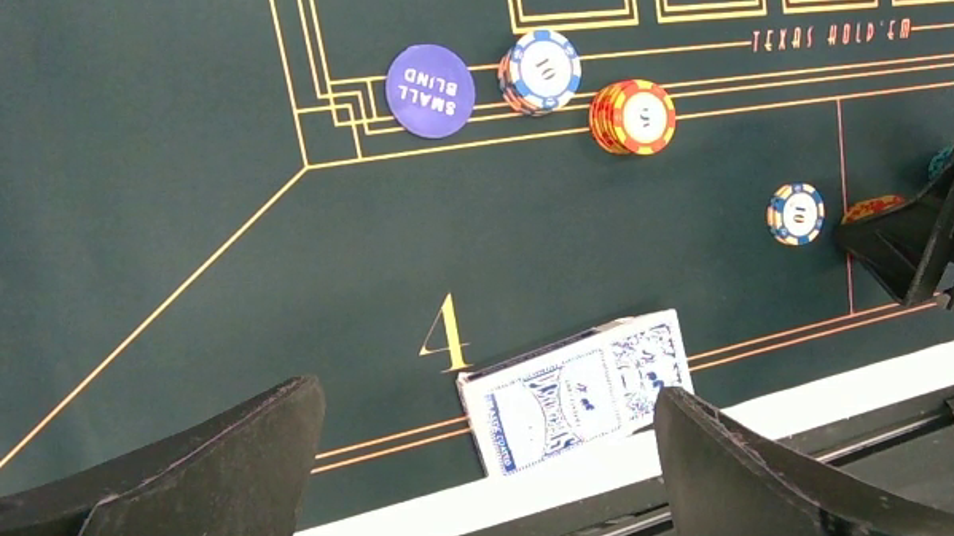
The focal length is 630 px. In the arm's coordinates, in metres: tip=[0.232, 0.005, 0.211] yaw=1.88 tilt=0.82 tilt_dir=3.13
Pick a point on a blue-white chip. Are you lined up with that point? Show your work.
Blue-white chip: at (798, 205)
Going straight down, the gripper lands at: (383, 314)
Error right in the picture ≈ 0.269 m
Error up in the picture ≈ 0.065 m
Picture right, in the arm's axes = (cos(yaw), sin(yaw)) = (cos(1.88), sin(1.88)) = (-0.304, 0.953)
Picture up, in the arm's axes = (-sin(yaw), cos(yaw)) = (-0.953, -0.304)
Move = error right × picture right + error up × picture up = 0.269 × (-0.304, 0.953) + 0.065 × (-0.953, -0.304) = (-0.144, 0.237) m
Goal = tip + move = (0.232, 0.005) + (-0.144, 0.237) = (0.088, 0.242) m
Length of the move = √((-0.144)² + 0.237²) = 0.277 m
Lined up (within 0.02 m)? 0.277 ≥ 0.02, so no
